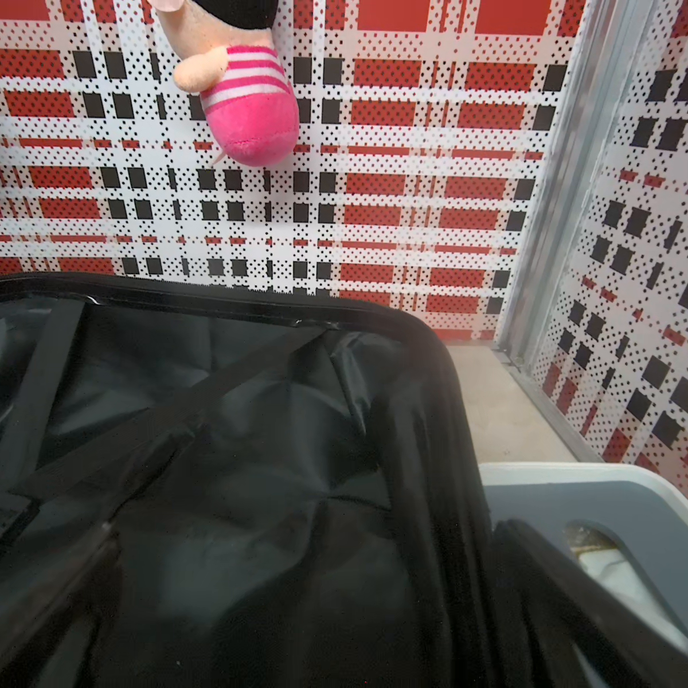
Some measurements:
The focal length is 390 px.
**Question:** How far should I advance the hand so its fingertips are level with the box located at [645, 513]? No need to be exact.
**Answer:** ~10 cm

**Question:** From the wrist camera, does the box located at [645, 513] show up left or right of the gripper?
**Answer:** Right

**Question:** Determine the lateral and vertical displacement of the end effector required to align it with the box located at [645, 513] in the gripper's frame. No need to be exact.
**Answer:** 20 cm to the right; 10 cm down

